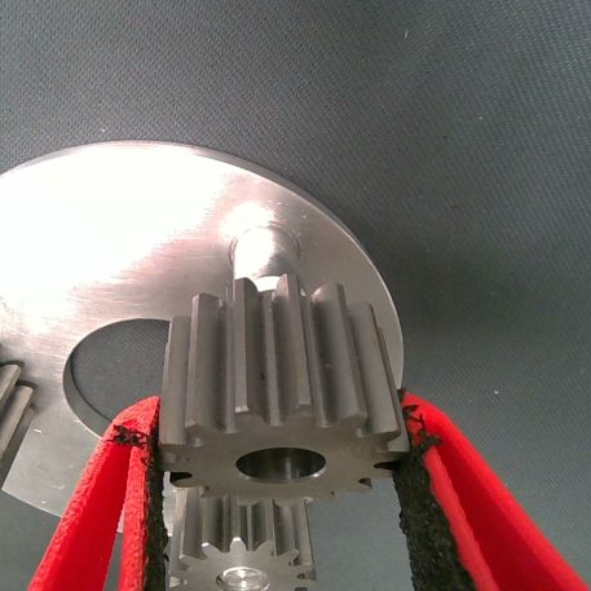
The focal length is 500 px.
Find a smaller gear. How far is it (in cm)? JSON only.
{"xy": [230, 546], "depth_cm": 12.9}
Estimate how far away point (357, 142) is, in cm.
11.2
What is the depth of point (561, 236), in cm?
12.5
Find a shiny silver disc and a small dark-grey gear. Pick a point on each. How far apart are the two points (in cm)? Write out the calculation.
Shiny silver disc: pixel (87, 238), depth ~ 11.7 cm
Small dark-grey gear: pixel (282, 410), depth ~ 7.4 cm
Difference in the image plane ~ 5.0 cm
Depth difference = 11.7 - 7.4 = 4.3 cm
Straight-line distance = sqrt(difference in the image plane**2 + depth difference**2) = sqrt(5.0**2 + 4.3**2) = 6.6 cm
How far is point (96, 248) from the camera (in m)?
0.118
